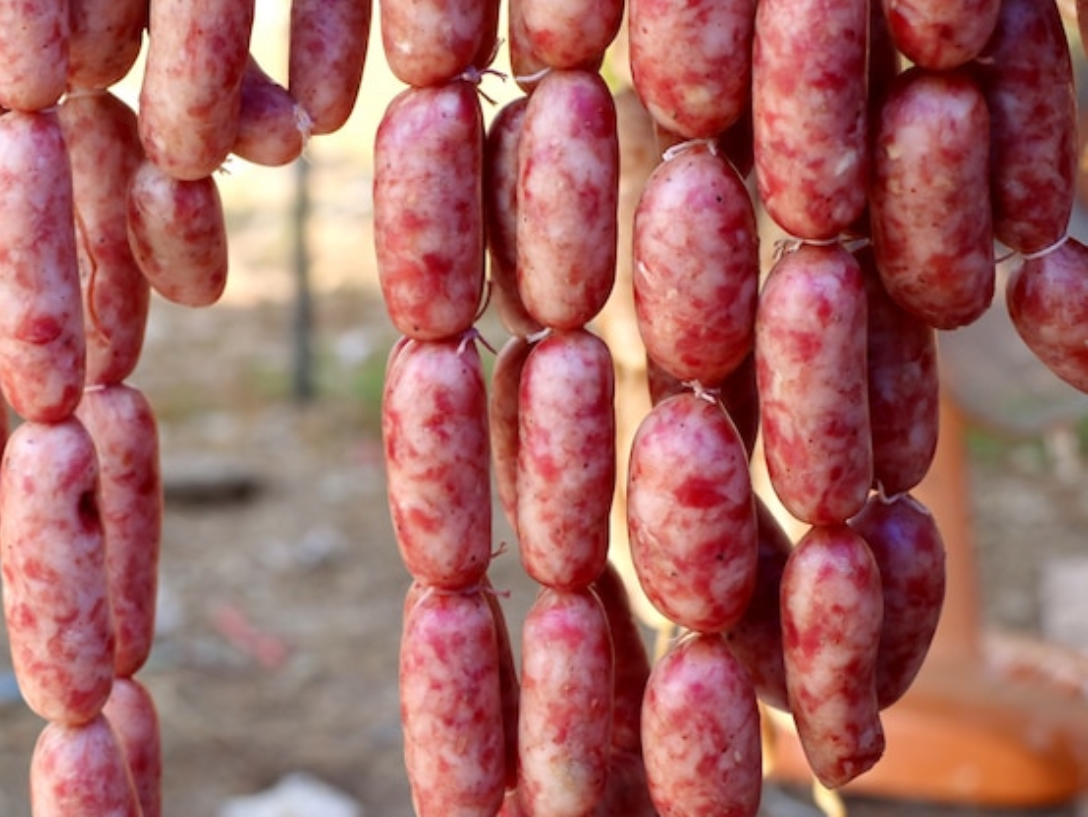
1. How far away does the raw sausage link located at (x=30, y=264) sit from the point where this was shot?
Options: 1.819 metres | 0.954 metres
0.954 metres
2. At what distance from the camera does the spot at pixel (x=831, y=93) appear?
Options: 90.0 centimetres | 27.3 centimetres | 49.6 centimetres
90.0 centimetres
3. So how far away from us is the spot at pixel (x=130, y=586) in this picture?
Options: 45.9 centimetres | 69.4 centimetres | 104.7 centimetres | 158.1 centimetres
104.7 centimetres
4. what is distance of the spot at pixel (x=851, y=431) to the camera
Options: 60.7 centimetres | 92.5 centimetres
92.5 centimetres
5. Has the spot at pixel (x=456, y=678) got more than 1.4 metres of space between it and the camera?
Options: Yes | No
No
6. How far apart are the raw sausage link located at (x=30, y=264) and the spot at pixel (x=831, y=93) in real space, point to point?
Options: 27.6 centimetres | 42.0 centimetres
27.6 centimetres
